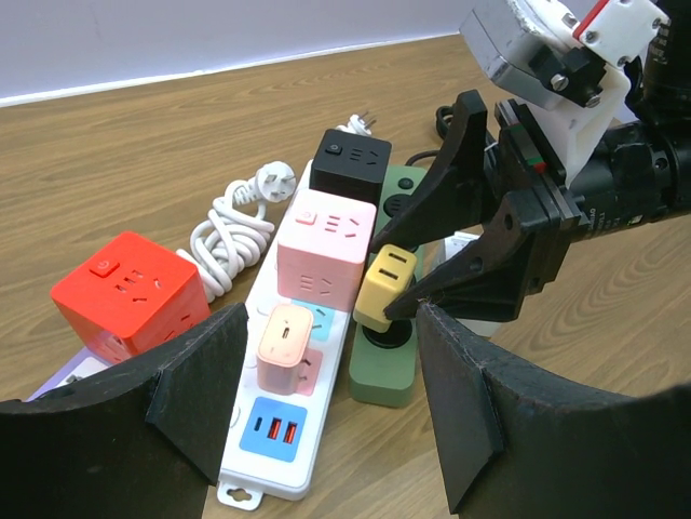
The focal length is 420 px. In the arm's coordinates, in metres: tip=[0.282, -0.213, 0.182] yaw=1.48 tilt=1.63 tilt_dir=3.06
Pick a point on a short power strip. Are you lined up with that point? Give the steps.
Short power strip: pixel (274, 435)
Going straight down, the gripper lands at: (309, 450)
Gap right in the picture ~ -0.022 m
Gap up in the picture ~ 0.008 m
Picture right, in the arm's axes = (cos(yaw), sin(yaw)) = (cos(1.48), sin(1.48)) = (0.091, 0.996)
Picture up, in the arm's axes = (-sin(yaw), cos(yaw)) = (-0.996, 0.091)
Move = gap right * picture right + gap up * picture up = -0.022 * (0.091, 0.996) + 0.008 * (-0.996, 0.091) = (-0.010, -0.021) m
Goal = tip + move = (0.282, -0.213) + (-0.010, -0.021) = (0.272, -0.234) m
Length of the move = sqrt((-0.010)**2 + (-0.021)**2) = 0.023 m
Lined up (within 0.02 m)? 0.023 >= 0.02, so no
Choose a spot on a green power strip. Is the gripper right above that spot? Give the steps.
Green power strip: pixel (382, 370)
Going straight down, the gripper lands at: (309, 450)
Gap right in the picture ~ 0.047 m
Gap up in the picture ~ 0.056 m
Picture right, in the arm's axes = (cos(yaw), sin(yaw)) = (cos(1.48), sin(1.48)) = (0.091, 0.996)
Picture up, in the arm's axes = (-sin(yaw), cos(yaw)) = (-0.996, 0.091)
Move = gap right * picture right + gap up * picture up = 0.047 * (0.091, 0.996) + 0.056 * (-0.996, 0.091) = (-0.051, 0.052) m
Goal = tip + move = (0.282, -0.213) + (-0.051, 0.052) = (0.231, -0.161) m
Length of the move = sqrt((-0.051)**2 + 0.052**2) = 0.073 m
Lined up (within 0.02 m)? 0.073 >= 0.02, so no
